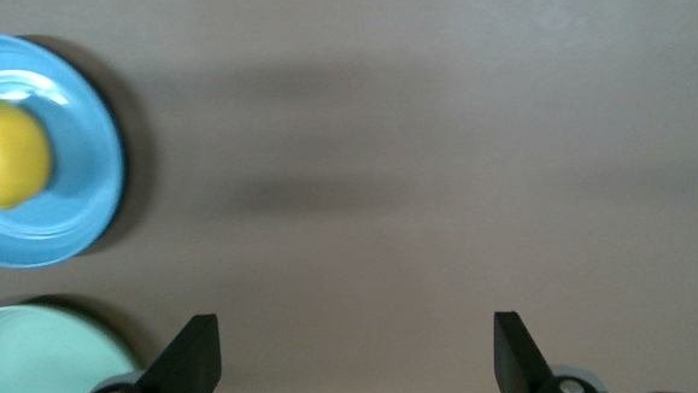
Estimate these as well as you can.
<question>In the wrist camera image, what side-to-side and up-down translation aligns the tool tip with the lemon?</question>
<answer>0.268 m left, 0.036 m up.</answer>
<question>how far is the blue plate seen at (57,222) off the gripper centerline, left or right?</question>
<answer>0.279 m left.</answer>
<question>Tell me whether the jaws would still fall short of the blue plate seen at (57,222) once pushed 0.6 m along their axis. Yes or no?</question>
<answer>No.</answer>
<question>If the end effector travels 0.1 m straight along where it's pointed, does it stop short of the lemon? Yes or no?</question>
<answer>Yes.</answer>
